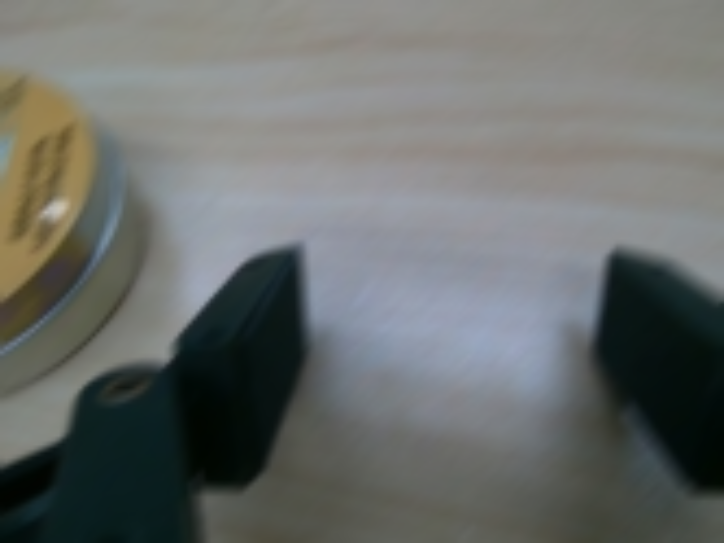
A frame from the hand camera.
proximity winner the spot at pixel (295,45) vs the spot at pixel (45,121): the spot at pixel (45,121)
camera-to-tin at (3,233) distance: 101 mm
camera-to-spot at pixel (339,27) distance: 160 mm
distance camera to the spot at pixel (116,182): 116 mm
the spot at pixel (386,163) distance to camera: 133 mm
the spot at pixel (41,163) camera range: 109 mm
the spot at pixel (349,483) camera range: 97 mm
